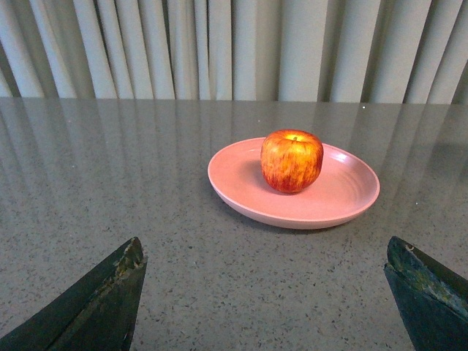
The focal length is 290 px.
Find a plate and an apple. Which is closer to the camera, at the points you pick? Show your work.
Plate: pixel (345, 189), depth ≈ 34.4 cm
Apple: pixel (291, 153), depth ≈ 30.0 cm
Compare the depths: 30.0 < 34.4
Closer: apple
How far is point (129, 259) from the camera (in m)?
0.09
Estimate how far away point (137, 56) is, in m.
0.66
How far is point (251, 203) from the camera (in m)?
0.32
